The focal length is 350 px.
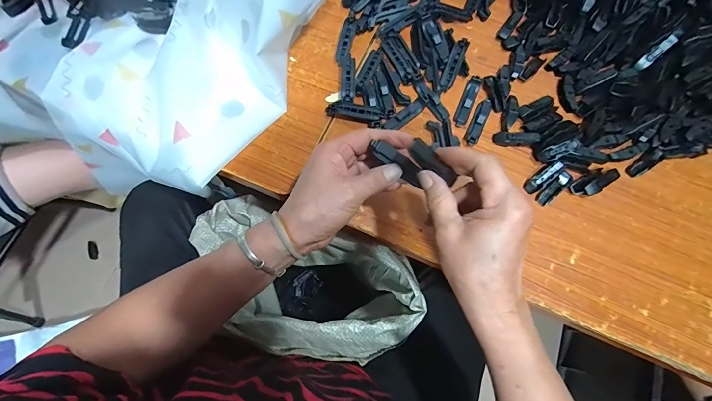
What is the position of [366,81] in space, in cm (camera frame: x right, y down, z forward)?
(1.3, -15.8, 45.9)

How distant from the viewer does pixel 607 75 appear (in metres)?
0.46

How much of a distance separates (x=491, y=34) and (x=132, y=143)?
1.688 ft

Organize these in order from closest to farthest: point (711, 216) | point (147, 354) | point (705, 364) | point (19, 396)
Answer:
point (19, 396), point (147, 354), point (705, 364), point (711, 216)

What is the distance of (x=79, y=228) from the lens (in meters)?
1.00

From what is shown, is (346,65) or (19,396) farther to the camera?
(346,65)

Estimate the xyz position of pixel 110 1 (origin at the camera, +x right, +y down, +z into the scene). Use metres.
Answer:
(-0.334, -0.271, 0.465)

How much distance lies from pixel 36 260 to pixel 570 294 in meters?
1.26

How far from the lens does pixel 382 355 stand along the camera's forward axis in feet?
1.54

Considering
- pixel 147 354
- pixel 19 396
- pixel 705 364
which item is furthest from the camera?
pixel 705 364

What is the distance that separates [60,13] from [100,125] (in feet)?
0.62

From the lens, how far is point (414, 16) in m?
0.49

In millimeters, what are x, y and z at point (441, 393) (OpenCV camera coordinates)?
(123, 277, 505)

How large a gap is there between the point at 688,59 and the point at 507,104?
23.1 centimetres

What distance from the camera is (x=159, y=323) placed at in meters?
0.29

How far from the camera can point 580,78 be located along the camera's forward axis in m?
0.47

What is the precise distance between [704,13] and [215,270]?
2.169ft

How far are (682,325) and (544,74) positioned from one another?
34.3 cm

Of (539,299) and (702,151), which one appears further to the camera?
(702,151)

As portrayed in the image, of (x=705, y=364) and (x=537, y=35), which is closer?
(x=705, y=364)

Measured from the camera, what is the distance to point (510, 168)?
0.45 meters

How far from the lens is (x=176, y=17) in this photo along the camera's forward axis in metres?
0.43

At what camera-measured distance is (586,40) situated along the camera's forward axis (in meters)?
0.48
